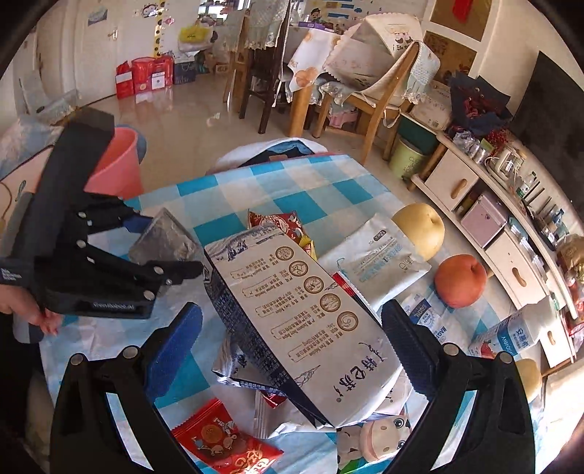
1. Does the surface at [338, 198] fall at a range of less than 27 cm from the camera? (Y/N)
N.
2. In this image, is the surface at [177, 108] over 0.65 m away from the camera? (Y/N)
Y.
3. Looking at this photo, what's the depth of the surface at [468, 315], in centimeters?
~25.1 cm.
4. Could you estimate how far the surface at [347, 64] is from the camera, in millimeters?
~1024 mm.
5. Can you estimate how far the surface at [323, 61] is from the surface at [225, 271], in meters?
~1.358 m.
